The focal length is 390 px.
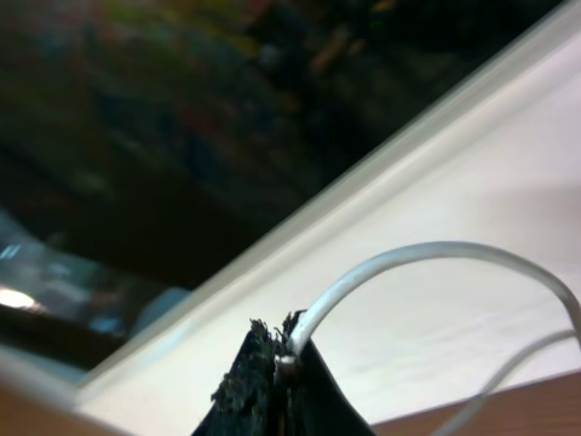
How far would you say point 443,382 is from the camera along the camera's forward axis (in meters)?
0.56

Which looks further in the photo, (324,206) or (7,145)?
(7,145)

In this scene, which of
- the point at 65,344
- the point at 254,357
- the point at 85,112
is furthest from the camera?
the point at 85,112

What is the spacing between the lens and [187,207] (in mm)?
1331

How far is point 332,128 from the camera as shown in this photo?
1.37 metres

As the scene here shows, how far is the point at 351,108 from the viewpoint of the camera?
4.330 feet

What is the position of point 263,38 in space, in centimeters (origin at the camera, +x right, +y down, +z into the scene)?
(-9.1, -59.3, 128.5)

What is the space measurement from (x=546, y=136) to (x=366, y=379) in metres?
0.41

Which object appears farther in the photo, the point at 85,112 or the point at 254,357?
the point at 85,112

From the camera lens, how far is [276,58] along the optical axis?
1274 millimetres

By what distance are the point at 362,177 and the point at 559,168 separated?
0.535 feet

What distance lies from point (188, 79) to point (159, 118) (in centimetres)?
19.1

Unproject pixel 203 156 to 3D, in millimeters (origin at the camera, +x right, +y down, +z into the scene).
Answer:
(-311, -219, 1389)

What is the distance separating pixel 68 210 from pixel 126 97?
1.414 feet

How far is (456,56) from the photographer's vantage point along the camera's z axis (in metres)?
1.16

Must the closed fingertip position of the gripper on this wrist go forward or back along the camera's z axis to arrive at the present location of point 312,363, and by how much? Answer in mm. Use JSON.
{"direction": "back", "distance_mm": 21}

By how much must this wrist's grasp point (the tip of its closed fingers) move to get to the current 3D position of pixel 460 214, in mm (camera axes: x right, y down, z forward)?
(165, -37, 282)

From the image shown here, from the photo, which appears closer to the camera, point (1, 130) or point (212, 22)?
point (1, 130)

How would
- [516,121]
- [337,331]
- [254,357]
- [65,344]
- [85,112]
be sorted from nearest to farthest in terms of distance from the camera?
1. [254,357]
2. [516,121]
3. [337,331]
4. [65,344]
5. [85,112]

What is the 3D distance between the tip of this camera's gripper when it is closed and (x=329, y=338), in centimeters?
45.3

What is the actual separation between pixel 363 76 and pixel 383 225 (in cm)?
98.4

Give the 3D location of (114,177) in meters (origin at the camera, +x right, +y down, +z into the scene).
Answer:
(-0.565, -0.130, 1.221)

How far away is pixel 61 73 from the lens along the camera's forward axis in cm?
119.8

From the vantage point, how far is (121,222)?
120.6 cm

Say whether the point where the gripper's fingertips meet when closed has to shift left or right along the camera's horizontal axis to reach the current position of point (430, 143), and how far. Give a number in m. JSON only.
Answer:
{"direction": "right", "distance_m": 0.131}

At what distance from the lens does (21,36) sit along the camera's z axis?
3.790 ft

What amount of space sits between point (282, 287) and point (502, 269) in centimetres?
23.5
